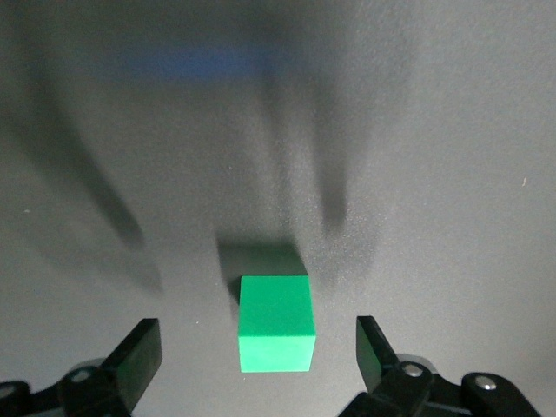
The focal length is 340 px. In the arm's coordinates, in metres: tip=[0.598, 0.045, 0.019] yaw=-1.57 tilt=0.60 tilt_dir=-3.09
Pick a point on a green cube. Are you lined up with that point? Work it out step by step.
Green cube: pixel (275, 322)
Where the gripper would land, going straight down: (259, 339)
Error right in the image ≈ 0.009 m
Error up in the image ≈ 0.017 m
Image right, in the arm's axes = (cos(yaw), sin(yaw)) = (cos(-1.57), sin(-1.57)) = (0.001, -1.000)
Image up, in the arm's axes = (-sin(yaw), cos(yaw)) = (1.000, 0.001)
Move = error right × image right + error up × image up = 0.009 × (0.001, -1.000) + 0.017 × (1.000, 0.001) = (0.017, -0.009) m
New position = tip + move = (0.598, 0.045) + (0.017, -0.009) = (0.615, 0.036) m
Distance to move = √(0.017² + (-0.009)²) = 0.019 m
Lined up (within 0.02 m)? 0.019 < 0.02, so yes
